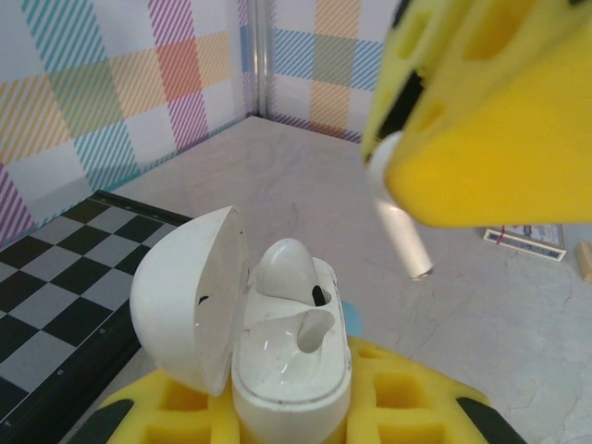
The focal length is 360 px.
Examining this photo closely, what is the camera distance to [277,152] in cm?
65.1

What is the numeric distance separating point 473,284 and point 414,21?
0.388 m

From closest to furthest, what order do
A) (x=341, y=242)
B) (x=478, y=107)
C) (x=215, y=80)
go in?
(x=478, y=107), (x=341, y=242), (x=215, y=80)

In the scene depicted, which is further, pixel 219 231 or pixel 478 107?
pixel 219 231

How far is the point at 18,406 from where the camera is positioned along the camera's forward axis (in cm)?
24.6

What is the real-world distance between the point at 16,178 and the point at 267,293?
0.510 metres

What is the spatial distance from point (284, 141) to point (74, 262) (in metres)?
0.429

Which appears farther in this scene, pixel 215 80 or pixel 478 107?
pixel 215 80

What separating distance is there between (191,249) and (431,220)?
0.042 m

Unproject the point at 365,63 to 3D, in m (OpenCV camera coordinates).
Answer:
(0.142, -0.302, 0.683)

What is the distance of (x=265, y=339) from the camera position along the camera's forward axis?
0.063 metres

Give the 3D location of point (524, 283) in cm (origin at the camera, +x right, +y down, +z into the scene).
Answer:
(26.3, 6.8, 40.5)

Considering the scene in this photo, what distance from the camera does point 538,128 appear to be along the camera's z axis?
43mm

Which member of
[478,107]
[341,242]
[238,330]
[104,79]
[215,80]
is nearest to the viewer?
[478,107]

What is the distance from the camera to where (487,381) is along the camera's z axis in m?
0.311

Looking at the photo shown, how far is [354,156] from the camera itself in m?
0.644

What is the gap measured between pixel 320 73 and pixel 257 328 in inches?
29.54

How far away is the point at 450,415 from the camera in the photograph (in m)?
0.056

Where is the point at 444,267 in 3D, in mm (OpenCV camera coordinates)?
(179, 52, 422)

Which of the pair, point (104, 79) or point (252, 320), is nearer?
point (252, 320)

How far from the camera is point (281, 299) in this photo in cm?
7.4

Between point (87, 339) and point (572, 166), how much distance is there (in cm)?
33.0

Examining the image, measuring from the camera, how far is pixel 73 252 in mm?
368
